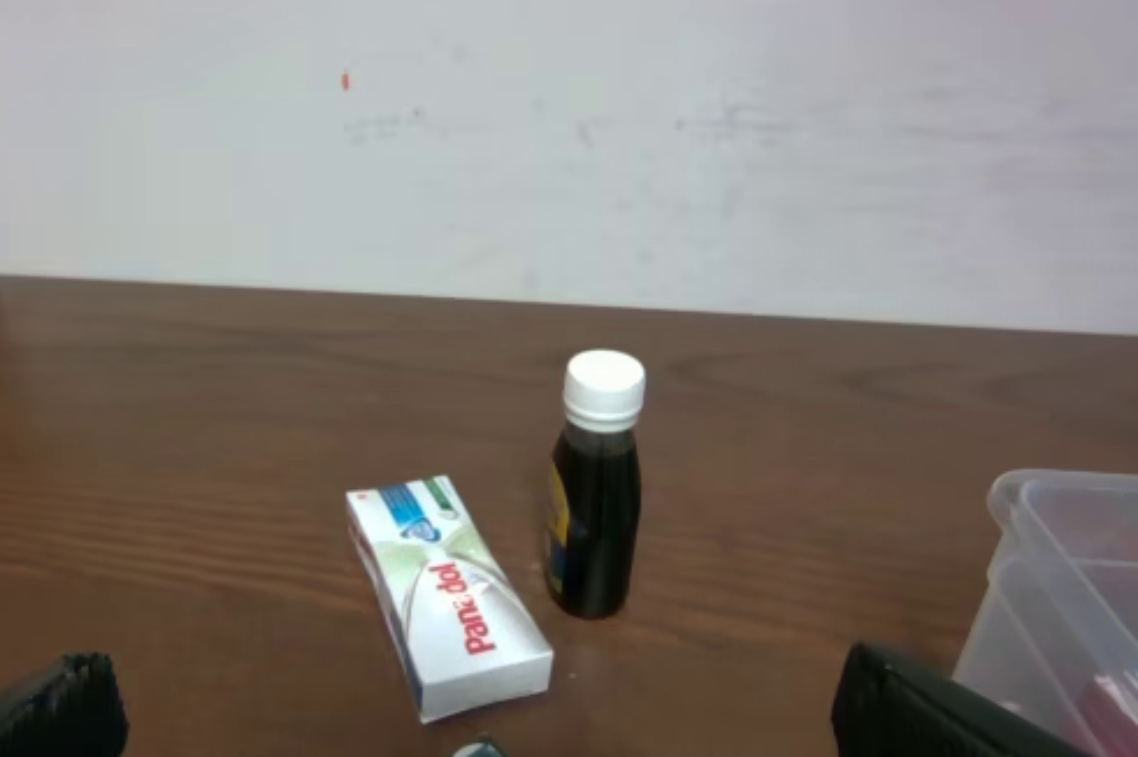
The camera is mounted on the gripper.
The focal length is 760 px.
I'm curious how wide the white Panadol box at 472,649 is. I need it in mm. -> 49 millimeters
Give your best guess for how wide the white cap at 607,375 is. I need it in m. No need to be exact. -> 0.03 meters
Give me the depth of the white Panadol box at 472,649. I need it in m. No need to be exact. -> 0.27 meters
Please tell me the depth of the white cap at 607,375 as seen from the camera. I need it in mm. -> 277 millimeters
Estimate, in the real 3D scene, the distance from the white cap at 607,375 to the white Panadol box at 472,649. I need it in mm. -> 111 millimeters
